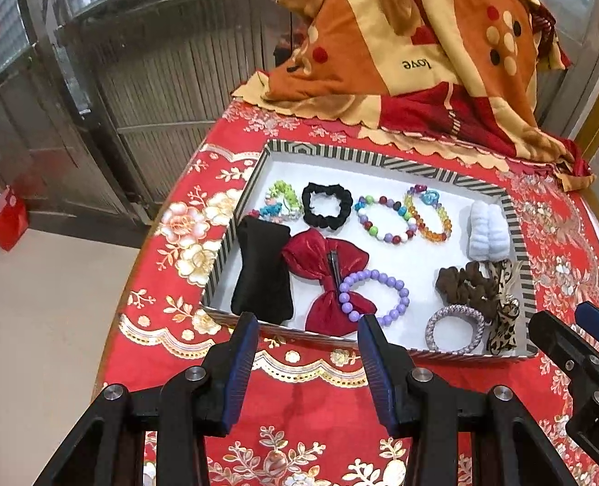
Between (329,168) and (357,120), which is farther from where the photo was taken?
(357,120)

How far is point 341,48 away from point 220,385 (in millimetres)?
517

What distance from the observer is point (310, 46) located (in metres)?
0.42

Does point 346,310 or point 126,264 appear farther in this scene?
point 126,264

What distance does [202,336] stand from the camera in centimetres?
24.7

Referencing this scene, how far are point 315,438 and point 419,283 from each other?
0.18 m

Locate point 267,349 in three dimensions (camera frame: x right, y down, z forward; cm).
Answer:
(-2.9, 9.6, 24.2)

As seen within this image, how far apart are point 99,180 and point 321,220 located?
1.16 meters

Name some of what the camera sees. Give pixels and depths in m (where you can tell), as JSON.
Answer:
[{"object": "metal gate", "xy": [150, 70], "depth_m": 0.655}, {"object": "white scrunchie", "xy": [487, 232], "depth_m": 0.263}, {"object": "red bow", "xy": [329, 271], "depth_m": 0.262}, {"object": "brown scrunchie", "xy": [466, 287], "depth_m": 0.249}, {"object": "purple bead bracelet", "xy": [374, 297]}, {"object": "black scrunchie", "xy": [327, 206], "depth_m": 0.327}]

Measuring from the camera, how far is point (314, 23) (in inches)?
15.90

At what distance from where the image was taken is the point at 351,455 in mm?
187

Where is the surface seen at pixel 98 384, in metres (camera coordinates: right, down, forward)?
(-0.203, 0.139, 0.203)

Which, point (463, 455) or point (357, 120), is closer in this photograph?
point (463, 455)

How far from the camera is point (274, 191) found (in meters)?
0.33

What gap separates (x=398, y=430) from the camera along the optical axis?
0.06 metres

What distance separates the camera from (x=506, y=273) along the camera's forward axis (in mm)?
260

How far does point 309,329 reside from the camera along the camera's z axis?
236 millimetres

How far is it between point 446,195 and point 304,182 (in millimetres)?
190
